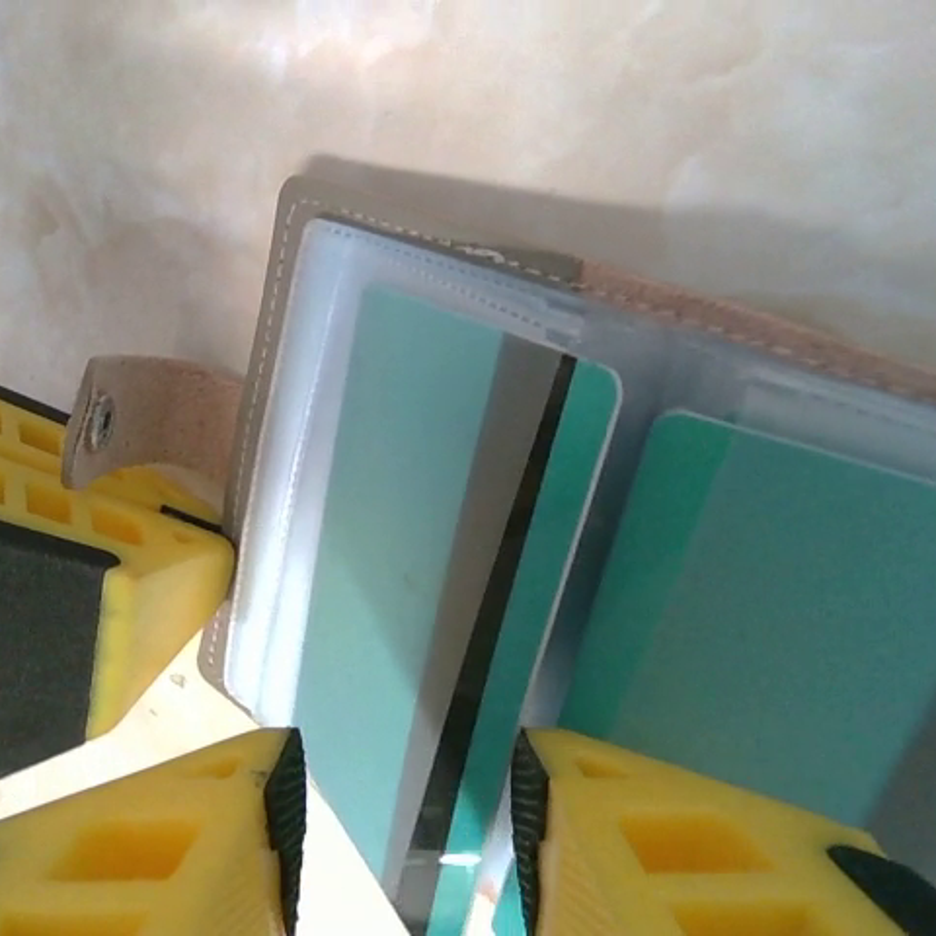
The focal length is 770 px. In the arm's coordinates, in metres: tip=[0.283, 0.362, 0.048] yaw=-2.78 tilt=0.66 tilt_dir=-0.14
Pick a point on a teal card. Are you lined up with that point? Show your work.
Teal card: at (424, 585)
Going straight down, the gripper lands at: (462, 724)
Gap right in the picture: about -0.009 m
Gap up in the picture: about 0.017 m
Picture right, in the arm's axes = (cos(yaw), sin(yaw)) = (cos(-2.78), sin(-2.78)) = (-0.935, -0.354)
Picture up, in the arm's axes = (-sin(yaw), cos(yaw)) = (0.354, -0.935)
Move = gap right * picture right + gap up * picture up = -0.009 * (-0.935, -0.354) + 0.017 * (0.354, -0.935) = (0.014, -0.013) m
Goal = tip + move = (0.283, 0.362) + (0.014, -0.013) = (0.297, 0.349) m
Distance to move = sqrt(0.014^2 + (-0.013)^2) = 0.019 m
Lined up (within 0.02 m)? 0.019 < 0.02, so yes
